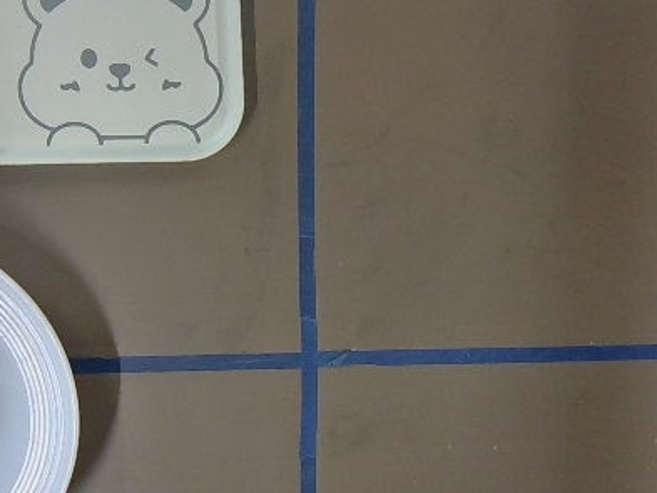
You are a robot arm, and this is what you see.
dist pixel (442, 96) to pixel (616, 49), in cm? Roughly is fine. approximately 11 centimetres
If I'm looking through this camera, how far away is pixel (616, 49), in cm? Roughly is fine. approximately 47 centimetres
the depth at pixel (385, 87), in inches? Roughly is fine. approximately 18 inches
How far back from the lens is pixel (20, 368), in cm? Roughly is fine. approximately 44 centimetres
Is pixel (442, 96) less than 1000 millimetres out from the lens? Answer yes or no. yes
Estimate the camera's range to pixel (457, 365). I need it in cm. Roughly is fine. approximately 49 centimetres
